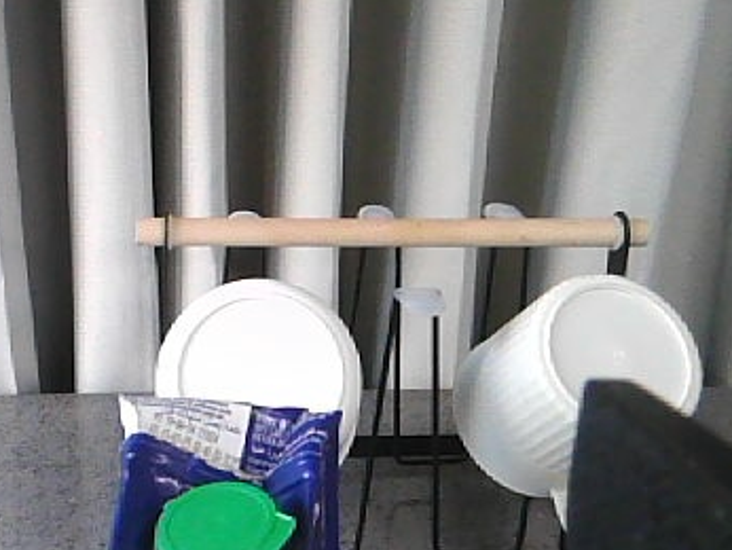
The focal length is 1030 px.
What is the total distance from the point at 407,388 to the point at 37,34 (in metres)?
0.329

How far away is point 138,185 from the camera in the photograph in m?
0.616

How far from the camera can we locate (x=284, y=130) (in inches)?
24.37

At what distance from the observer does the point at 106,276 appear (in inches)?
25.24

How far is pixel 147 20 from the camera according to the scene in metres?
0.585

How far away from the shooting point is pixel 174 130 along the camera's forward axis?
607mm

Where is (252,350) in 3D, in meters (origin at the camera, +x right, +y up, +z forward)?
(-0.048, -0.032, 0.439)

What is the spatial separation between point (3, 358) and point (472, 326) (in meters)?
0.306

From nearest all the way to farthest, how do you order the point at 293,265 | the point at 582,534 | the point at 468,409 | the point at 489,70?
the point at 582,534, the point at 468,409, the point at 489,70, the point at 293,265

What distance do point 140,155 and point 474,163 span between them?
0.201m

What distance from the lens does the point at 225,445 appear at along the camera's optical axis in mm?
293

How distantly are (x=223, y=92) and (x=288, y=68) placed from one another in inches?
1.61

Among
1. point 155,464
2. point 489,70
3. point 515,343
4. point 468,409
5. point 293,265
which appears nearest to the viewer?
point 155,464

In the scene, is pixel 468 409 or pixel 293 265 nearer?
pixel 468 409

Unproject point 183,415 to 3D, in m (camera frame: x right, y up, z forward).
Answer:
(-0.052, -0.040, 0.294)

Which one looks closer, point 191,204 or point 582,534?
point 582,534

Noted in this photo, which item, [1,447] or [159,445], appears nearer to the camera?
[159,445]

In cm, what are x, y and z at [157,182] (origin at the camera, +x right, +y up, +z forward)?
(-12.8, 5.6, 62.7)

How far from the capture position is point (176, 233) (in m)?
0.486

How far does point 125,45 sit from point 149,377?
22.4 cm

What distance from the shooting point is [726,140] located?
70.6 centimetres

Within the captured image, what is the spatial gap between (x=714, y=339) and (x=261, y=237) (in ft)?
1.318

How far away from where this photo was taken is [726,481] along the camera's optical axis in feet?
0.288
